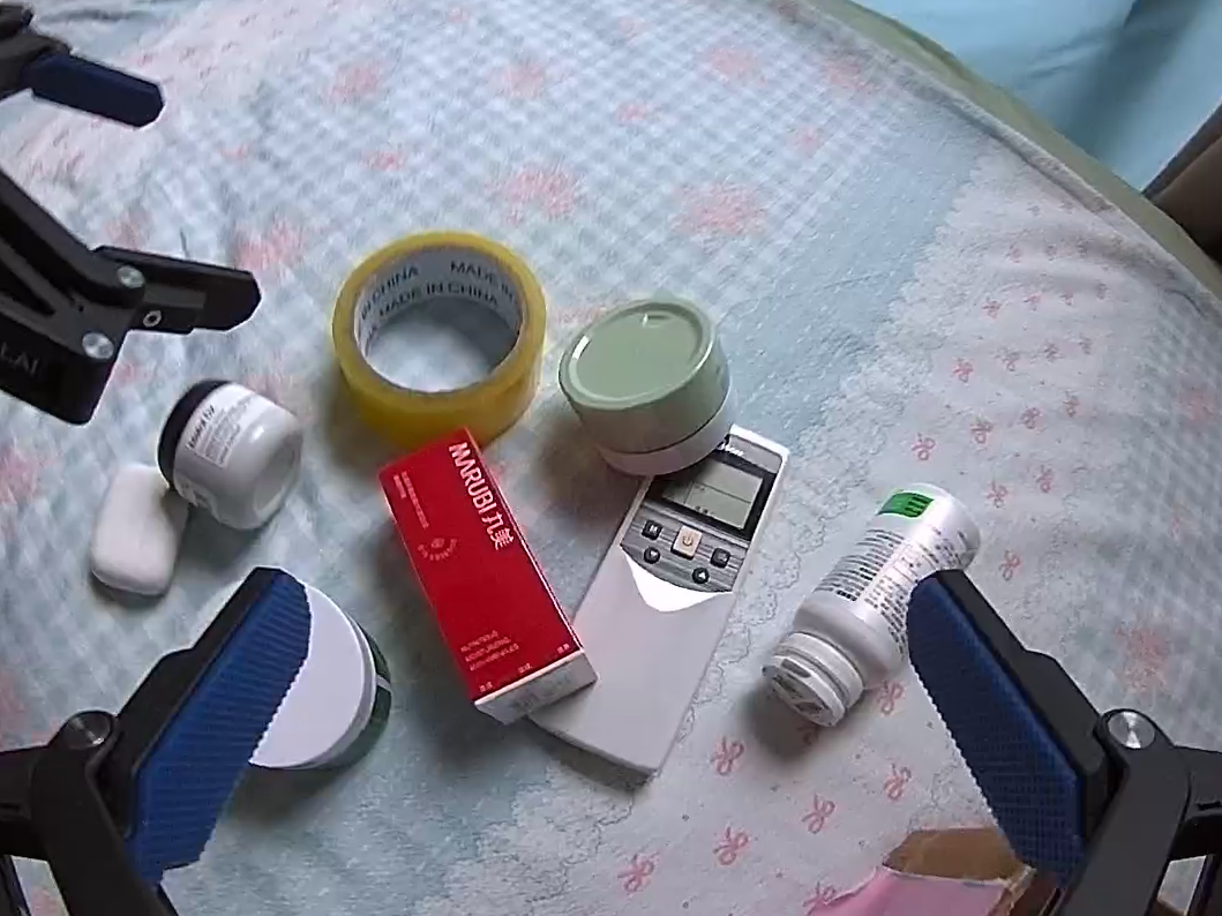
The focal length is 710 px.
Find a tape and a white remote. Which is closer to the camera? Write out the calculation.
Tape: at (427, 267), depth ≈ 33.4 cm
White remote: at (658, 605), depth ≈ 27.1 cm
Comparison: 27.1 < 33.4
Answer: white remote
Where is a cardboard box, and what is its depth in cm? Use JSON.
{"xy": [503, 625], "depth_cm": 22.8}
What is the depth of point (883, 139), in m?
0.466
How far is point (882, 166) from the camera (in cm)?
44.9
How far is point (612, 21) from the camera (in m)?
0.502
